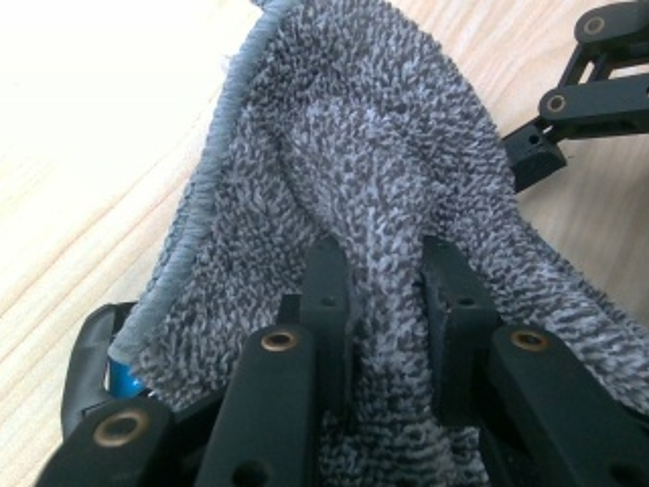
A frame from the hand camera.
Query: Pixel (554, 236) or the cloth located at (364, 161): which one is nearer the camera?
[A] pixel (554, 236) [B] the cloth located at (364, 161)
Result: B
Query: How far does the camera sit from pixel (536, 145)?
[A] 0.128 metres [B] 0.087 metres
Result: A
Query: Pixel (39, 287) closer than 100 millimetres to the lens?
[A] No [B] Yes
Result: A
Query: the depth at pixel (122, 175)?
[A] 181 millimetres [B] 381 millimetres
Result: A
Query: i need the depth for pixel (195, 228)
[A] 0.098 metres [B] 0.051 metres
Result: A
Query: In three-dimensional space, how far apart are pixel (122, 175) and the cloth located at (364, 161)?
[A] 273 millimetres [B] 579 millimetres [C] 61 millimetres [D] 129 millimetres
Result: D
